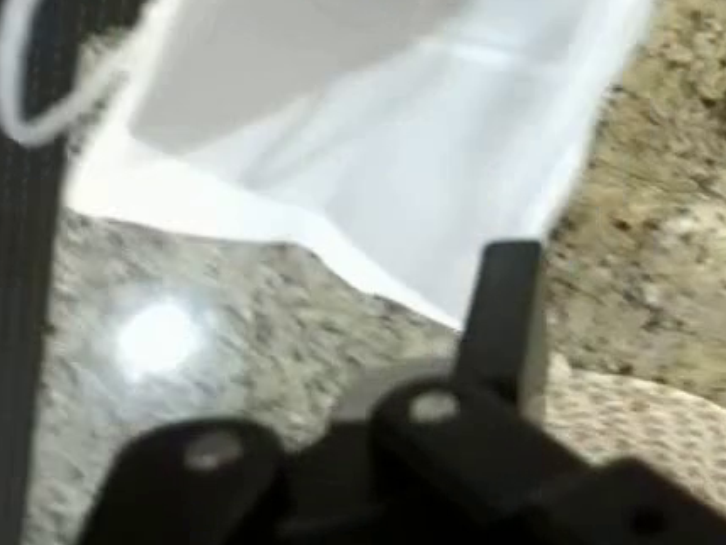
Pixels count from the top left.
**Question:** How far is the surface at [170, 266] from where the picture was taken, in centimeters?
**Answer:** About 69.1 centimeters.

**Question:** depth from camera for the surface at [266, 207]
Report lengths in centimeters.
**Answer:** Its depth is about 41.8 centimeters.

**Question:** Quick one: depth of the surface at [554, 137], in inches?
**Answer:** The camera is 15.0 inches from the surface at [554, 137].

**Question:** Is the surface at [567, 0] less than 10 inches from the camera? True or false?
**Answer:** false

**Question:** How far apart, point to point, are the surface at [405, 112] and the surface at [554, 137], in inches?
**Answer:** Best guess: 4.5 inches.

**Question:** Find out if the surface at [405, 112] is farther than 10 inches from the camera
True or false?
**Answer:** true

